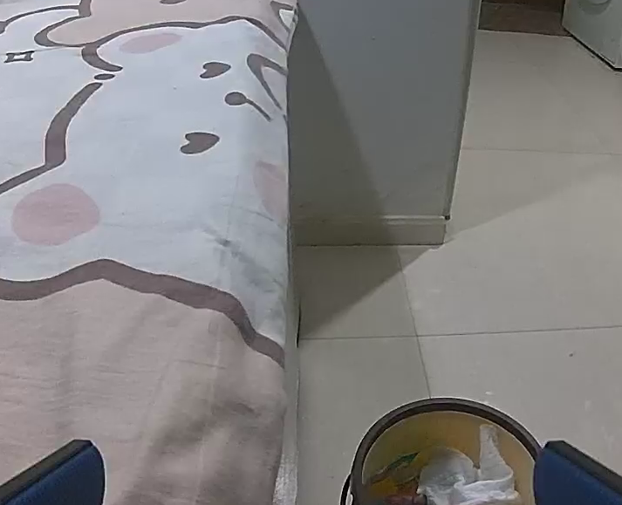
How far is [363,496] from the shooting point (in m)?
0.71

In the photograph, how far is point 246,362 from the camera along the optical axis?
0.715 ft

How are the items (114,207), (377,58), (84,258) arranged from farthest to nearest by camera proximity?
(377,58), (114,207), (84,258)

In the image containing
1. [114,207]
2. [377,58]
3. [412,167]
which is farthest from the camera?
[412,167]

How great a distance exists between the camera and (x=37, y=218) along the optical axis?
275mm

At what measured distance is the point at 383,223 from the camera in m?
1.50

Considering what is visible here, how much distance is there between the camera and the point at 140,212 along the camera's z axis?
277mm

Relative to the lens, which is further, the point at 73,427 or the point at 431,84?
the point at 431,84

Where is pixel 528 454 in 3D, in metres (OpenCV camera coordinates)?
(0.276, 0.254, 0.767)

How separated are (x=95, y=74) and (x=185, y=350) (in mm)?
280

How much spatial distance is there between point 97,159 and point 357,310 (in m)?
1.06

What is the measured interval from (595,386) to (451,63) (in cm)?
70.6

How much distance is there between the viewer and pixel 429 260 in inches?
58.13

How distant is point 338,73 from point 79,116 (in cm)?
97.8

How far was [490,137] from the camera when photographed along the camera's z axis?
198.5 cm

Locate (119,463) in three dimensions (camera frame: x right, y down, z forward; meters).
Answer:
(-0.055, 0.060, 0.175)

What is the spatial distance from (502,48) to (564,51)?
0.31m

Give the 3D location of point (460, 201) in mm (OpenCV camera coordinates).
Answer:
(390, -135, 1679)

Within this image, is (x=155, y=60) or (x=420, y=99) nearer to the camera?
(x=155, y=60)

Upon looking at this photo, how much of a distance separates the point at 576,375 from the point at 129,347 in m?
1.16

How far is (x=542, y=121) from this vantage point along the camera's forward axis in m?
2.11

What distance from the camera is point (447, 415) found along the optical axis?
0.83 meters
